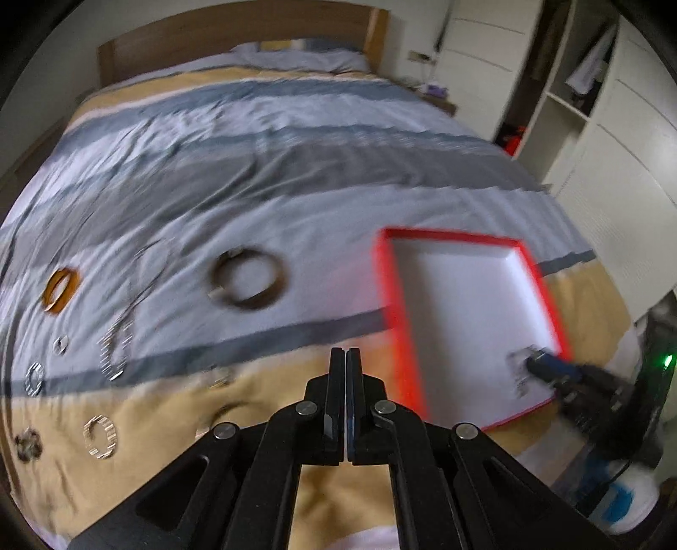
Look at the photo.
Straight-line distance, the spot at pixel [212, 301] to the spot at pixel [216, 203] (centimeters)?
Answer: I'd say 15.1 cm.
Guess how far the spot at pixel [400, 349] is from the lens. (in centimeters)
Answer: Depth: 20.1 cm.
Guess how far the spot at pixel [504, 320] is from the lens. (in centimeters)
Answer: 26.4 cm or so.
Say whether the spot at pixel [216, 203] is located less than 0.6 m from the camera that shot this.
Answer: Yep.
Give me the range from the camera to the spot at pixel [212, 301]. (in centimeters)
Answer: Estimated at 22.7 cm.
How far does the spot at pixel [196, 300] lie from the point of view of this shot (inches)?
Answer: About 8.8 in from the camera.
